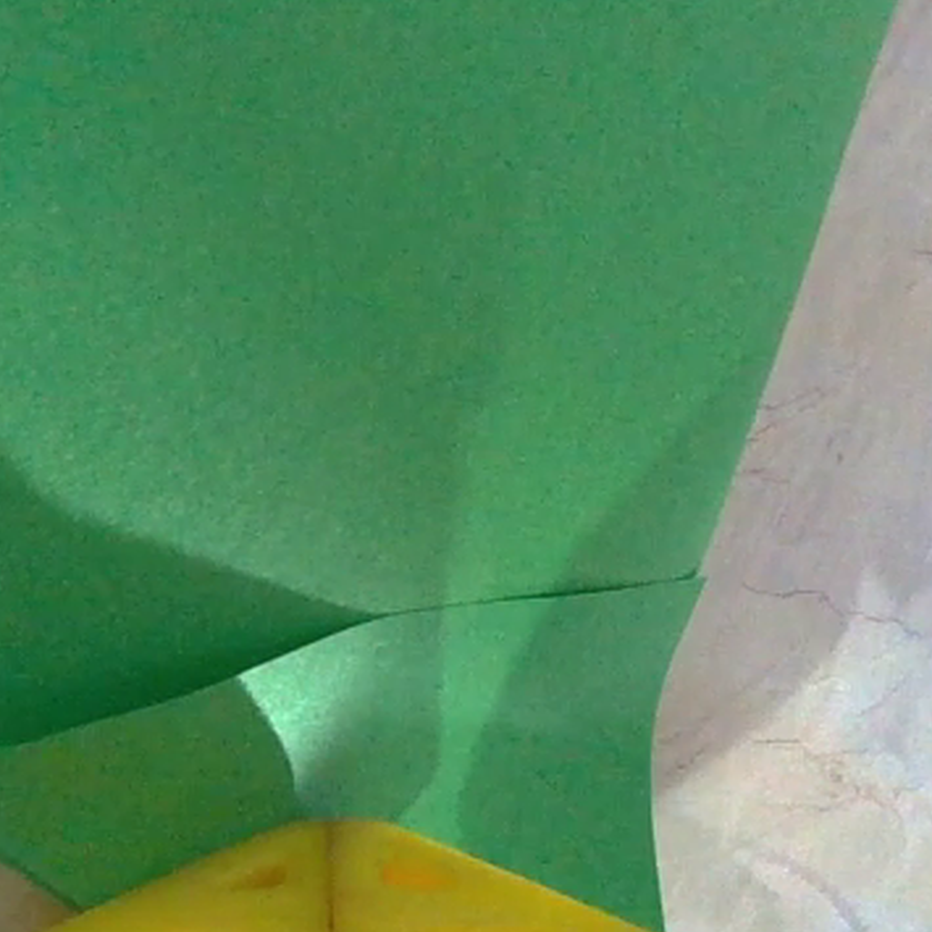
Pointing the fingers straight at the sheet at 363,250 calls for a shift of 0 cm right and 5 cm up.
The remaining forward travel before the fingers are even with the sheet at 363,250 is 1 cm.
